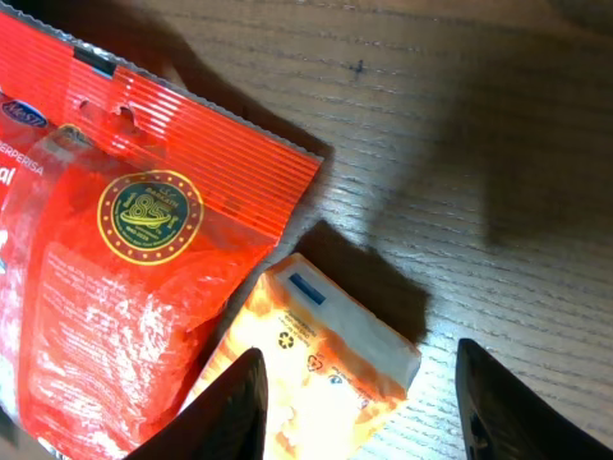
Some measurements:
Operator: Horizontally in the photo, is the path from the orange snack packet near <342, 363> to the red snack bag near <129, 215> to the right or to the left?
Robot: left
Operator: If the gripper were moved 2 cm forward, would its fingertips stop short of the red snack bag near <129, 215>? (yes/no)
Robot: yes
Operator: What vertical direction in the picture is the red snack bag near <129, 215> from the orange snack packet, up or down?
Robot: up
